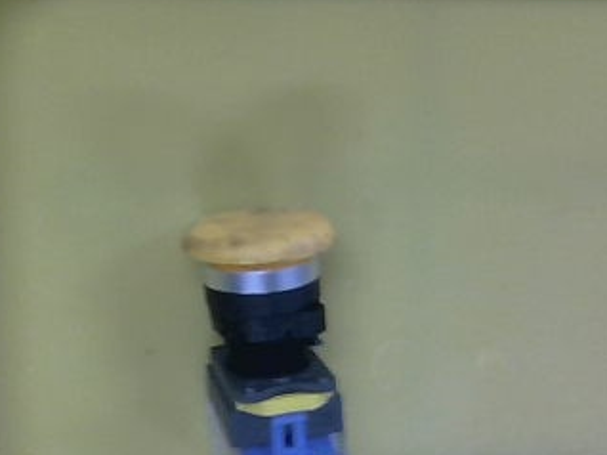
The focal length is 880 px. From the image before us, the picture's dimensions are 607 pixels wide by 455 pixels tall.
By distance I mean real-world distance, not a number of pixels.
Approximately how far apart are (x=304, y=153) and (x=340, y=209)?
19 mm

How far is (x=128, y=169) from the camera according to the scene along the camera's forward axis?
0.227 m

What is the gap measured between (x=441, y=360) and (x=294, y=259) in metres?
0.072

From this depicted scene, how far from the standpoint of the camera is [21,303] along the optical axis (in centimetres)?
22.7

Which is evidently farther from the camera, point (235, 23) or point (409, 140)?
point (409, 140)

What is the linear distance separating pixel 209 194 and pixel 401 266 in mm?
59

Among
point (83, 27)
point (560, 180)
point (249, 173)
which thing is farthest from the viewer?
point (560, 180)

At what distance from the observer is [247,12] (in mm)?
226

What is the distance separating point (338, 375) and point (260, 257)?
0.062 metres

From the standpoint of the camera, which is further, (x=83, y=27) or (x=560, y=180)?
(x=560, y=180)

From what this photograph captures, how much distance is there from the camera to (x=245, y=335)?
21.8 cm

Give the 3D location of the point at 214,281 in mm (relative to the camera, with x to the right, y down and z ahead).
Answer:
(-22, 13, 217)

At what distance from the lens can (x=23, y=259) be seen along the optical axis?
0.737ft

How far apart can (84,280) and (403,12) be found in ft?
0.362

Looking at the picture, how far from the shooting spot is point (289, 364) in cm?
22.2

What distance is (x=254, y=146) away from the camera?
0.234 m

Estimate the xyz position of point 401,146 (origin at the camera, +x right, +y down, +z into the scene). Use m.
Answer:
(0.027, -0.022, 0.246)

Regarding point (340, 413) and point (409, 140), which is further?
point (409, 140)

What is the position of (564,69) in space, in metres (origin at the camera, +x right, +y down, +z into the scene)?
(0.072, -0.044, 0.253)

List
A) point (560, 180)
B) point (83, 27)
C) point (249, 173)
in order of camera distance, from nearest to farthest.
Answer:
1. point (83, 27)
2. point (249, 173)
3. point (560, 180)

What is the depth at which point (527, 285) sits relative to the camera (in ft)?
0.869

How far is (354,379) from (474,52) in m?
0.097

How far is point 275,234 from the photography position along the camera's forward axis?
0.700 feet
